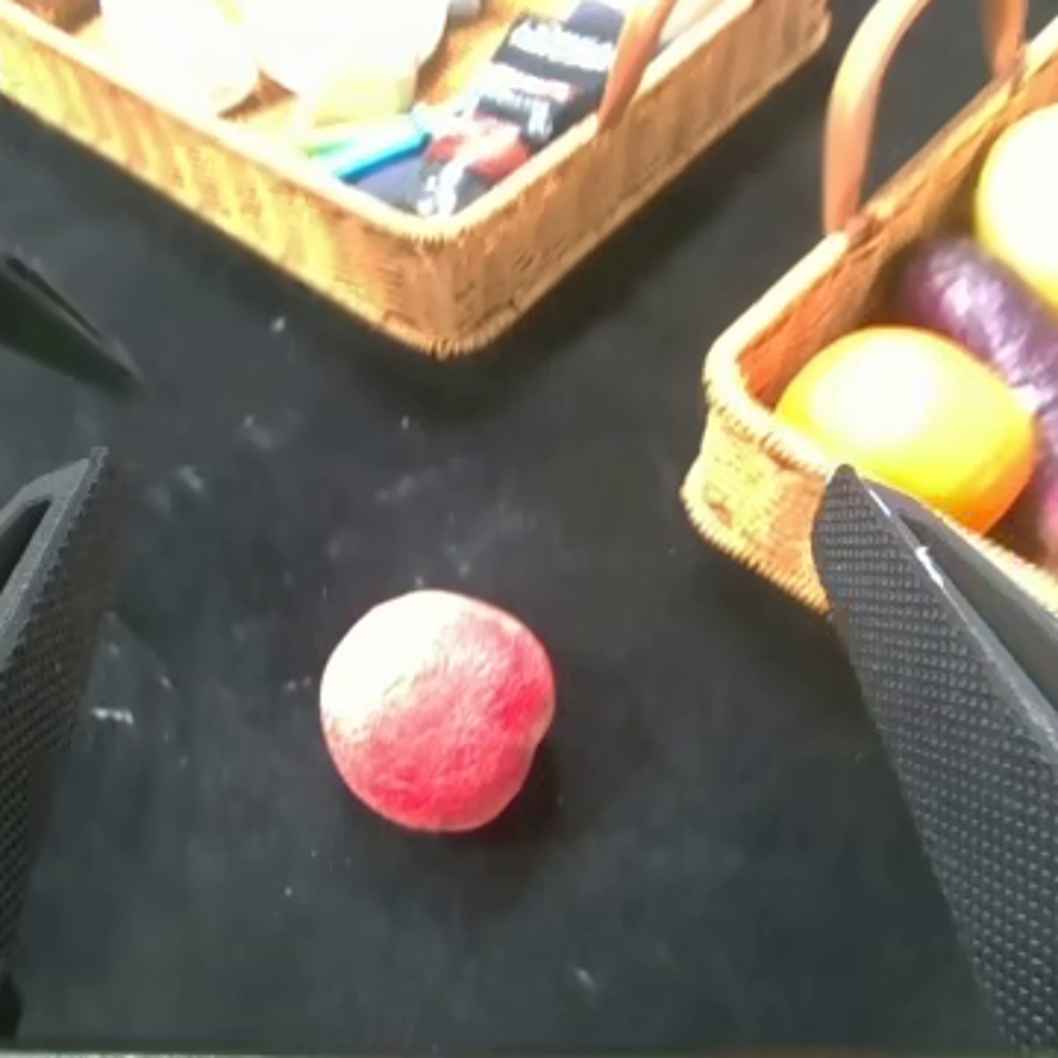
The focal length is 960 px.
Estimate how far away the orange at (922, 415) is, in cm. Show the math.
True span ≈ 6.9 cm
Opposite edges: (815, 359), (1031, 472)
Span in the image = √((1031 − 815)² + (472 − 359)²) = 244 px
Depth = focal length × true span ÷ span in the image = 960 × 6.9 ÷ 244 = 27.1 cm
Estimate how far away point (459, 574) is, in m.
0.349
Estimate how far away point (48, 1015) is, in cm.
28.5
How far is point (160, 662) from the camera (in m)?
0.346
